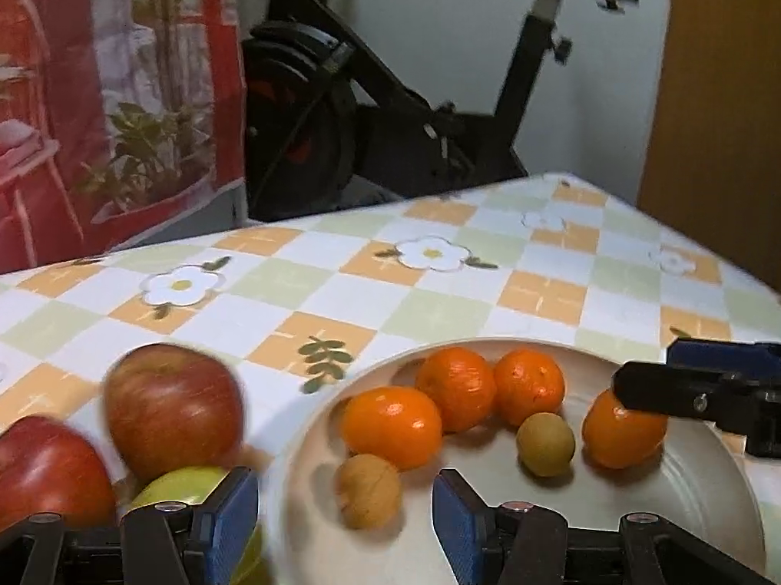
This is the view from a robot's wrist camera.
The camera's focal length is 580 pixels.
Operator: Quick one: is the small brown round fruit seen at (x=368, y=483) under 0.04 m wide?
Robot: yes
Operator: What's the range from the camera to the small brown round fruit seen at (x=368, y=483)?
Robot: ~0.214 m
